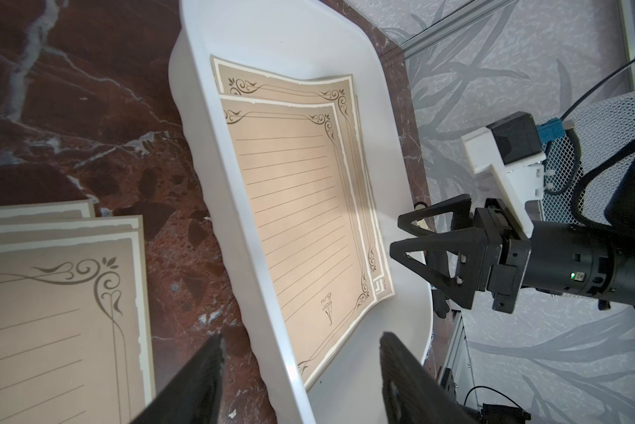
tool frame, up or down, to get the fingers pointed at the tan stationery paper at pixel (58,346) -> Down.
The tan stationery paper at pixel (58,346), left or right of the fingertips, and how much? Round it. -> 12 cm left.
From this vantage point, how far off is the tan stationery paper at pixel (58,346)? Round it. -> About 12 cm.
